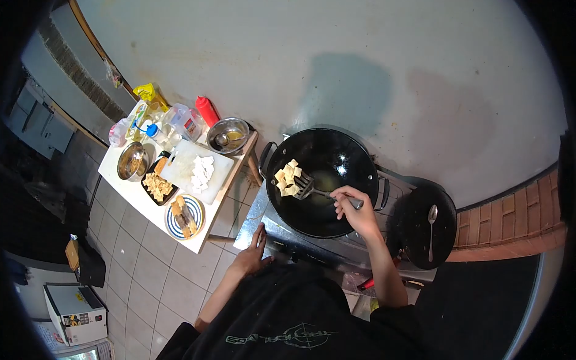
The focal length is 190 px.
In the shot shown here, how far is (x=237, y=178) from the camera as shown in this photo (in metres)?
1.527

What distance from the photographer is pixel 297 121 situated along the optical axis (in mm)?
665

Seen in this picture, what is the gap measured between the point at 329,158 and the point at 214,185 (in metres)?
0.413

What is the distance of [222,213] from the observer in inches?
57.72

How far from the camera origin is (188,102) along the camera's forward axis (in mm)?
800

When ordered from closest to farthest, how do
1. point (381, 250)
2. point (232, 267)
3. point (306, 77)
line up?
1. point (381, 250)
2. point (232, 267)
3. point (306, 77)

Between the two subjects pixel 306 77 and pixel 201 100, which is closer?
pixel 306 77

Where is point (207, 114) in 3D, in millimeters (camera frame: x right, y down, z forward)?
(-358, -293, 751)

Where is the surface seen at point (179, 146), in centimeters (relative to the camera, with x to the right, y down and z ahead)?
(-46.8, -14.4, 71.4)

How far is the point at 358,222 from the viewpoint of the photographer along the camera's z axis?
35.4 cm

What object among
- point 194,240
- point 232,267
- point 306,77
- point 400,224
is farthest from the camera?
point 194,240

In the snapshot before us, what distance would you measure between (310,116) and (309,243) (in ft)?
1.330

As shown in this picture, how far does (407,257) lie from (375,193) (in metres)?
0.256

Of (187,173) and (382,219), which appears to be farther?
(187,173)

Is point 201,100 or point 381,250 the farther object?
point 201,100

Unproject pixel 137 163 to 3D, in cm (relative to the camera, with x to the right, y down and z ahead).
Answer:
(-80.9, -8.7, 77.4)

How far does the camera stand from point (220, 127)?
78.4 cm

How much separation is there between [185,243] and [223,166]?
35.7 cm

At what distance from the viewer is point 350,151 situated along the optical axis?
0.554 meters

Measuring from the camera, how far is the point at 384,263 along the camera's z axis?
330 millimetres

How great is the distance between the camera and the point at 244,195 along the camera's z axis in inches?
58.59

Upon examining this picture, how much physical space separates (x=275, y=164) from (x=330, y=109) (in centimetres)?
23.5

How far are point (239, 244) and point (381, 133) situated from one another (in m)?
0.616
